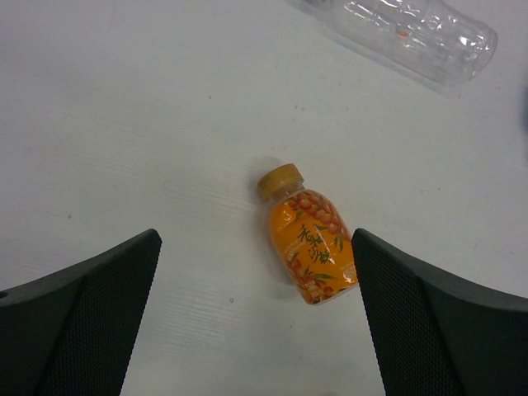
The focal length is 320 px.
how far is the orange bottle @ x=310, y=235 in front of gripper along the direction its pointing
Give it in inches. It's 2.7in.
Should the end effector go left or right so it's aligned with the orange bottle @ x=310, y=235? Right, judging by the image.
